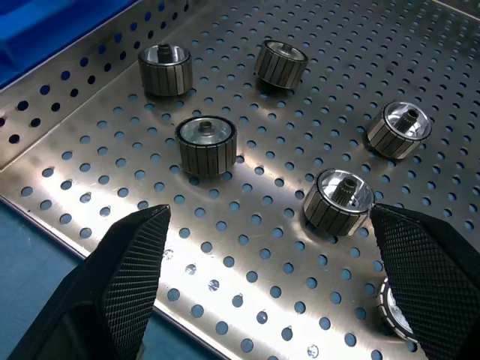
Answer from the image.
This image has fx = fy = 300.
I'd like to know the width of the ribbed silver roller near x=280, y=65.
Probably around 3.7 centimeters.

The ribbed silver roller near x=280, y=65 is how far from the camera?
Roughly 22.9 centimeters from the viewpoint.

